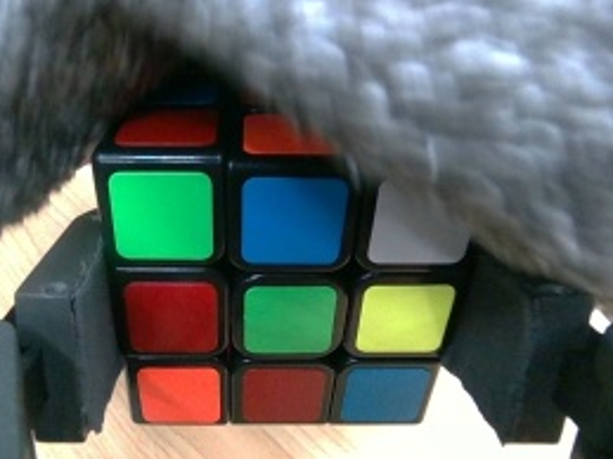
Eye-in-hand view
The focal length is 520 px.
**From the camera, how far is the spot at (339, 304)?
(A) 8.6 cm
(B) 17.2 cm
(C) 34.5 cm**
A

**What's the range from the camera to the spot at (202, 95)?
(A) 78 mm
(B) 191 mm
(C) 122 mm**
A

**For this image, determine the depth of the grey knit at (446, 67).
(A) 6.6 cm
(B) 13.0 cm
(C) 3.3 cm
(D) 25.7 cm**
A

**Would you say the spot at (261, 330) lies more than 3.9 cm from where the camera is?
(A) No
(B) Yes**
B

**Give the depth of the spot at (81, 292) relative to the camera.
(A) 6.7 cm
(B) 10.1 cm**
A

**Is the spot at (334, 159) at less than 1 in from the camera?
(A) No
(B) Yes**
A

